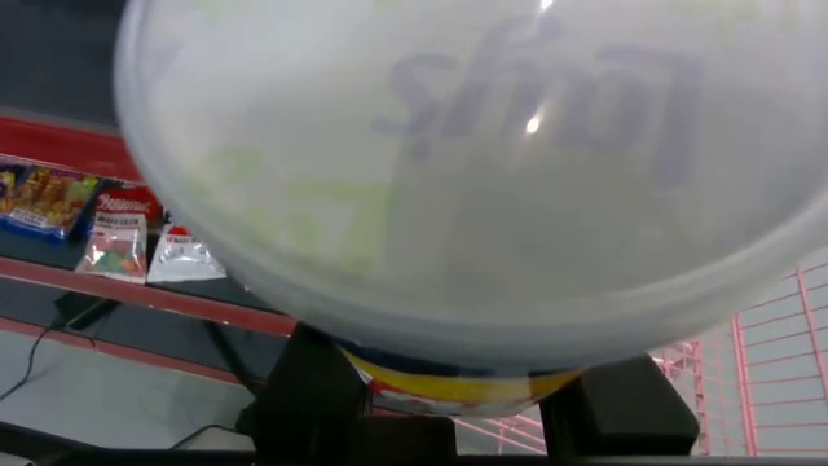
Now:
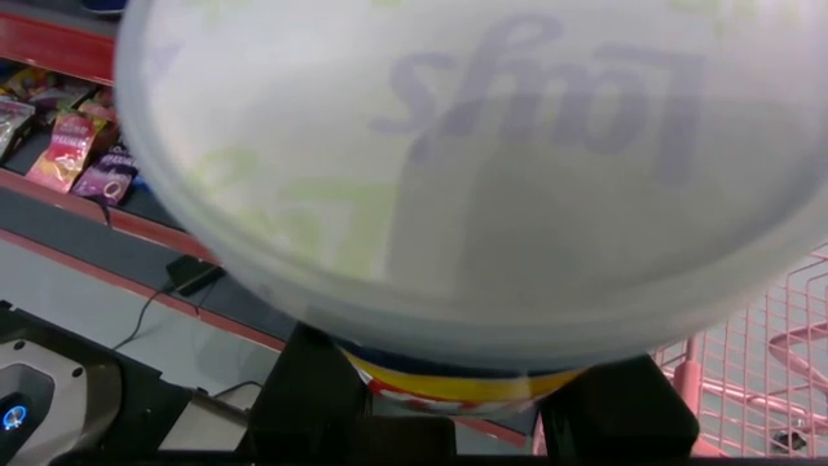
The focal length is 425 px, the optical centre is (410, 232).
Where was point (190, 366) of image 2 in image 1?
[92, 401]
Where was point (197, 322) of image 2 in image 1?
[96, 355]
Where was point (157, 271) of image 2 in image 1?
[45, 308]
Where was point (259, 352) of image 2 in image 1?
[164, 376]
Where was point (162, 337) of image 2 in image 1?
[59, 375]
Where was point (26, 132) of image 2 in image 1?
out of view
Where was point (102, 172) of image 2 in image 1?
out of view
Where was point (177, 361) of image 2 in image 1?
[78, 398]
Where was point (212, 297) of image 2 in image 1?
[108, 328]
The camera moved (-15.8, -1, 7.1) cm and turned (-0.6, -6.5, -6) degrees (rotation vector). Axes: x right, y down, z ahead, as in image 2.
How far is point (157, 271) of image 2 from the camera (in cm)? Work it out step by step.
In image 1: (45, 308)
Lens distortion: small
With the camera's turn undone = (45, 308) rotated by (0.6, 6.5, 6) degrees = (117, 264)
Parallax in x = 117 − 157 = -40 px
Pixels from centre = 117 − 410 = -293 px
Depth = (focal length × move right − pixels from centre × move ahead) ÷ parallax = (425 × (-15.8) − (-293) × 7.1) ÷ (-40) = (-6715 − (-2080.3)) ÷ (-40) = -4634.7 ÷ (-40) = 115.9 cm
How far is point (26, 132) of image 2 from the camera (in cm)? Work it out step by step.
In image 1: out of view, so can't triangulate
Depth by eye ≈ 87.3 cm
